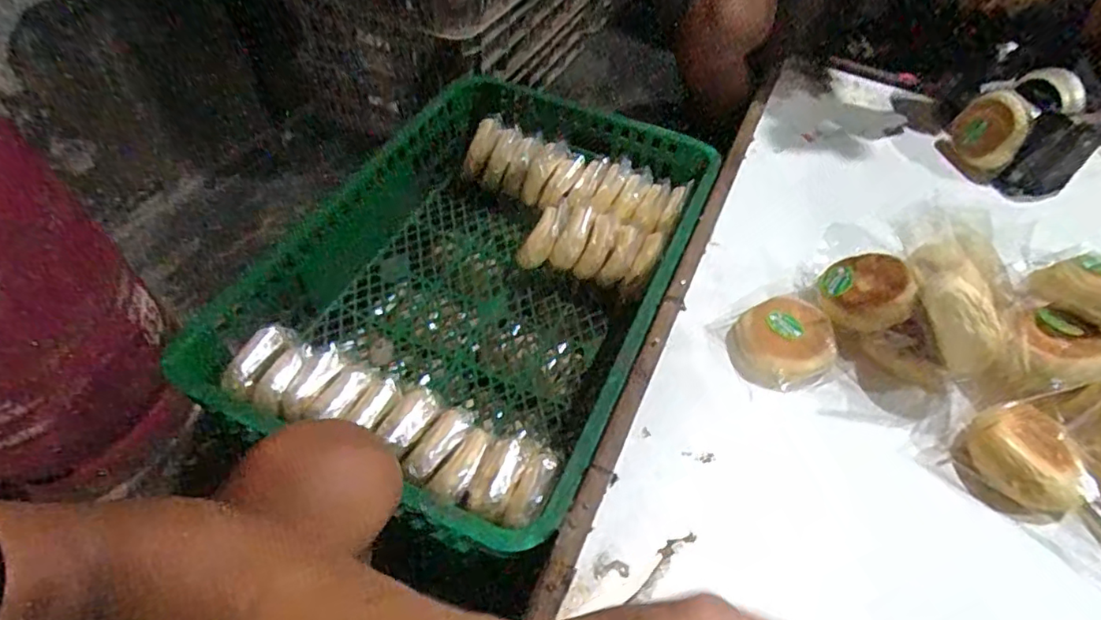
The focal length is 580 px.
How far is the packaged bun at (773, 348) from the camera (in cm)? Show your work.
Endpoints: (724, 342), (836, 342)
Physical size ≈ 11.2 cm
Size in pixels = 836 - 724 = 112 px
Distance = focal length * physical size / size in pixels = 580 * 11.2 / 112 = 58.0 cm
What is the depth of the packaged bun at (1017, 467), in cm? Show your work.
Endpoints: (974, 418), (1093, 497)
Physical size ≈ 12.7 cm
Size in pixels = sqrt((1093 - 974)^2 + (497 - 418)^2) = 143 px
Distance = focal length * physical size / size in pixels = 580 * 12.7 / 143 = 51.5 cm
